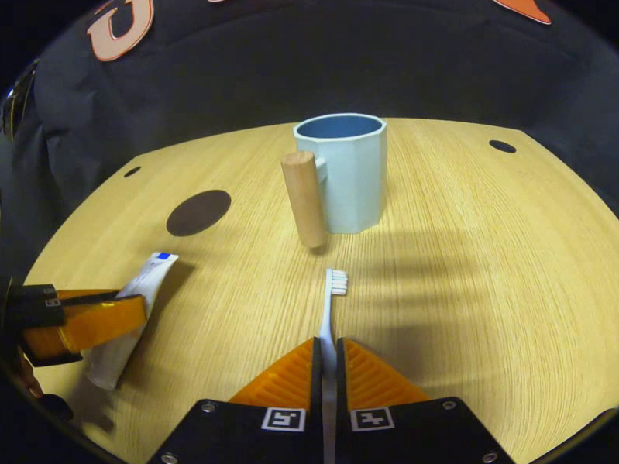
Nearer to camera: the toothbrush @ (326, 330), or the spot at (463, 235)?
the toothbrush @ (326, 330)
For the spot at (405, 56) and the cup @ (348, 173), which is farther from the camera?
the spot at (405, 56)
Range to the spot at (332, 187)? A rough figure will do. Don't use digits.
eighteen centimetres
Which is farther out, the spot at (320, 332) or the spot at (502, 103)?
the spot at (502, 103)
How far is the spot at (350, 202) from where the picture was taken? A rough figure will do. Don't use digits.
nineteen centimetres
